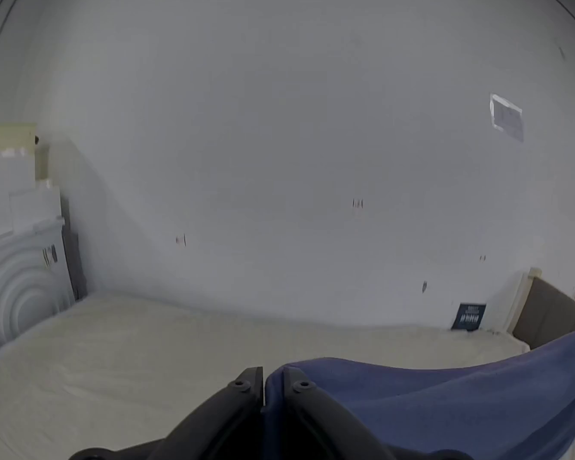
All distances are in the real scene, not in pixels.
Q: distance between point (151, 143) and point (431, 117)? Point (431, 117) lies at a distance from point (151, 143) of about 106 cm.
How far apart are point (279, 209) and point (76, 178) in real space, point to point? distance from point (279, 209) to point (76, 178) is roughly 101 cm
How far from the camera would you say point (431, 117) is? Looking through the camera, point (431, 117) is about 75 cm away.
Determine whether point (172, 84) is positioned at a distance of less than 44 cm from the camera. Nope.
